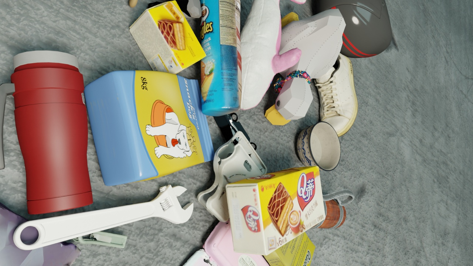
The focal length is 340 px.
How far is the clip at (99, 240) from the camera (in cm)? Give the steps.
Opposite edges: (71, 239), (125, 245)
Physical span ≈ 7.8 cm
Span in pixels = √((125 − 71)² + (245 − 239)²) = 54 px
Distance from the camera = focal length × physical span ÷ span in pixels = 340 × 7.8 ÷ 54 = 49.1 cm
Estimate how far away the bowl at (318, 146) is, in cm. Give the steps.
Opposite edges: (323, 121), (323, 170)
Physical span ≈ 11.5 cm
Span in pixels = 170 − 121 = 49 px
Distance from the camera = focal length × physical span ÷ span in pixels = 340 × 11.5 ÷ 49 = 79.8 cm
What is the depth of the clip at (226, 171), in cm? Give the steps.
Opposite edges: (253, 146), (204, 207)
Physical span ≈ 13.9 cm
Span in pixels = √((253 − 204)² + (207 − 146)²) = 78 px
Distance from the camera = focal length × physical span ÷ span in pixels = 340 × 13.9 ÷ 78 = 60.6 cm
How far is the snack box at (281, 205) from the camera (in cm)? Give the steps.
Opposite edges: (229, 219), (323, 205)
Physical span ≈ 16.9 cm
Span in pixels = √((323 − 229)² + (219 − 205)²) = 95 px
Distance from the camera = focal length × physical span ÷ span in pixels = 340 × 16.9 ÷ 95 = 60.5 cm
